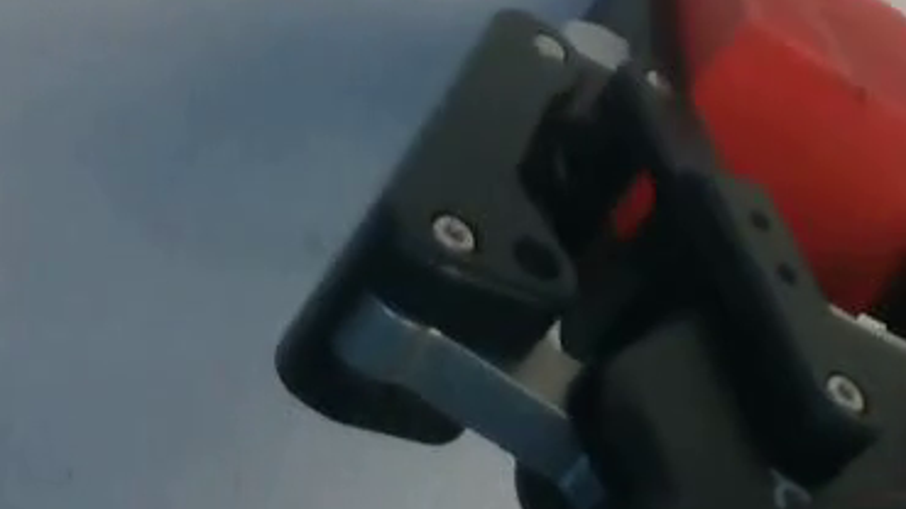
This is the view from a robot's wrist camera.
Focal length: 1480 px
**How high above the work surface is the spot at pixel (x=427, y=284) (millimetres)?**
Relative to the work surface, the height of the spot at pixel (x=427, y=284) is 116 millimeters.

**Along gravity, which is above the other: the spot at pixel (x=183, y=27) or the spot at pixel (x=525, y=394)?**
The one that's higher is the spot at pixel (x=525, y=394).

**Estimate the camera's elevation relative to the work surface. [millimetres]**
The camera is 232 millimeters above the work surface.

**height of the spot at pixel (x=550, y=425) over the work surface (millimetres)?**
Relative to the work surface, the height of the spot at pixel (x=550, y=425) is 123 millimeters.

